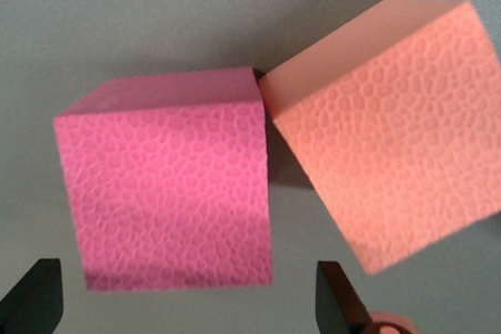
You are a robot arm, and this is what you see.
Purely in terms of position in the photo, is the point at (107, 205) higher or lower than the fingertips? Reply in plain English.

The point at (107, 205) is higher in the photo.

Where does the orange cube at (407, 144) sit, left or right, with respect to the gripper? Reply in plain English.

My answer: right.

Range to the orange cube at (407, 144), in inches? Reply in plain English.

Its depth is about 4.7 inches.

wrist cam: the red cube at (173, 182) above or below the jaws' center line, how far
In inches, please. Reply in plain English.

1.9 inches up.

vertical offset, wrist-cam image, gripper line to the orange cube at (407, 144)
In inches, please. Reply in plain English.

I'd say 2.3 inches up.

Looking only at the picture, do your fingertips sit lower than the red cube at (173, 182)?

Yes.

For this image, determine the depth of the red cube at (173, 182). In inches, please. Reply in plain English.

I'd say 5.0 inches.

